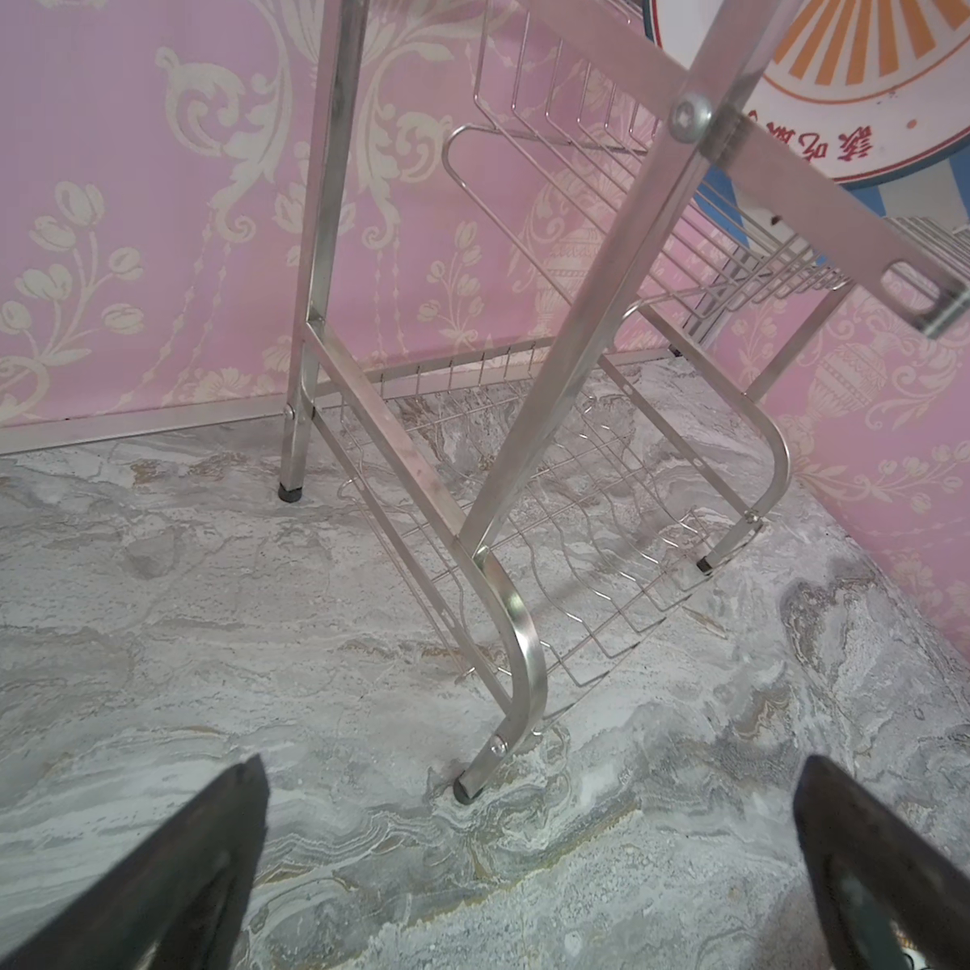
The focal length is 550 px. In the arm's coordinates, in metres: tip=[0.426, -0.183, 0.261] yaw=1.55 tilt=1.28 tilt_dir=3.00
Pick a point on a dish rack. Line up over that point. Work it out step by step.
Dish rack: pixel (586, 336)
Going straight down, the gripper lands at: (319, 967)
Offset right in the picture ≈ 0.014 m
Offset up in the picture ≈ 0.119 m
Picture right, in the arm's axes = (cos(yaw), sin(yaw)) = (cos(1.55), sin(1.55)) = (0.021, 1.000)
Picture up, in the arm's axes = (-sin(yaw), cos(yaw)) = (-1.000, 0.021)
Move = offset right · picture right + offset up · picture up = 0.014 · (0.021, 1.000) + 0.119 · (-1.000, 0.021) = (-0.119, 0.016) m
New position = tip + move = (0.426, -0.183) + (-0.119, 0.016) = (0.307, -0.167) m
Length of the move = √((-0.119)² + 0.016²) = 0.120 m
Lined up already (within 0.02 m)? 0.120 ≥ 0.02, so no
